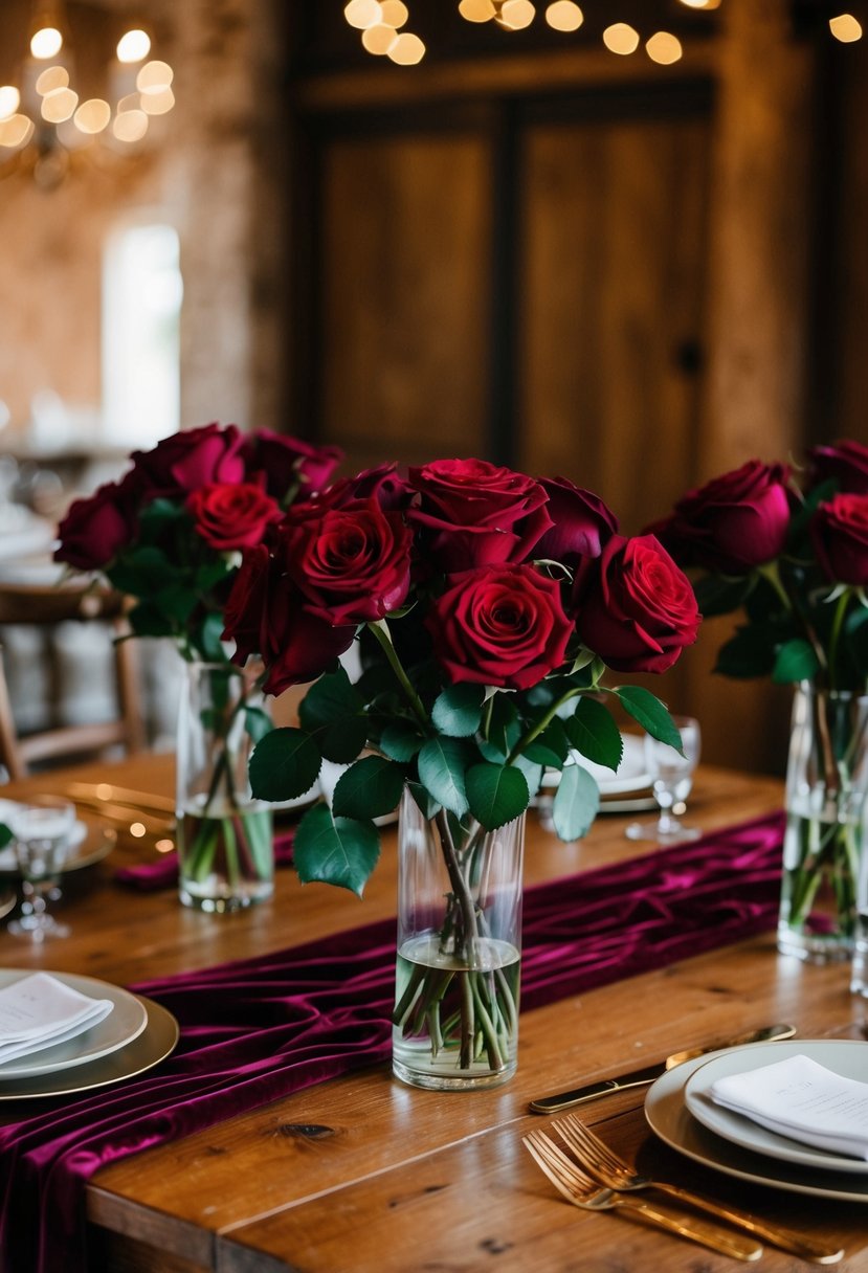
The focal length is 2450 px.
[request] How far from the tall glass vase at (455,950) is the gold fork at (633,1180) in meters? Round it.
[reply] 0.2 meters
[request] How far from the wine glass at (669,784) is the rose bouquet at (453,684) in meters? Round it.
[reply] 0.7 meters
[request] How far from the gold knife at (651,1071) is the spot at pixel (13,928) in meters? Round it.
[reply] 0.6 meters
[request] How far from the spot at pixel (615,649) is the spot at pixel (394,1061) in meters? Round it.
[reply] 0.3 meters
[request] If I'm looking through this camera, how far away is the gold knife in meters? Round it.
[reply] 1.6 meters
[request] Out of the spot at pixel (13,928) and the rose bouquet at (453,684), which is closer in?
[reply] The rose bouquet at (453,684)
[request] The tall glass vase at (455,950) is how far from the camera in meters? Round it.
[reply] 1.5 meters
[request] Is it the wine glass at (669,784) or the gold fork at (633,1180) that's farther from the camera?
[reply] The wine glass
